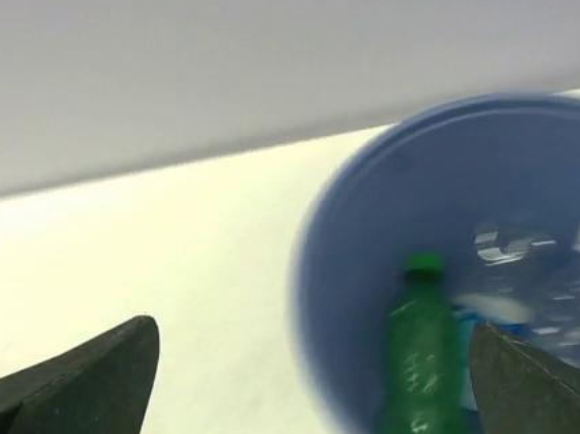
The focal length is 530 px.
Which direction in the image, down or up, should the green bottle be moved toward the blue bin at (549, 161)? Up
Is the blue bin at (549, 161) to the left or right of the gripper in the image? Right
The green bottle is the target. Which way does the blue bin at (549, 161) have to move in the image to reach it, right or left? Left
